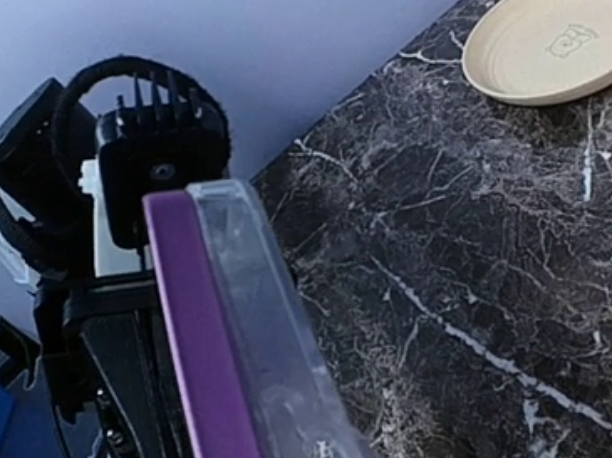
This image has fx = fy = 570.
depth to pixel 158,10 (cm):
60.5
depth to pixel 611,229 (cm):
32.5
depth to pixel 525,182 (cm):
39.9
depth to pixel 570,71 (cm):
43.1
depth to pixel 401,396 (cm):
34.8
depth to pixel 171,83 (cm):
16.1
camera-to-pixel 461,208 distance (cm):
42.4
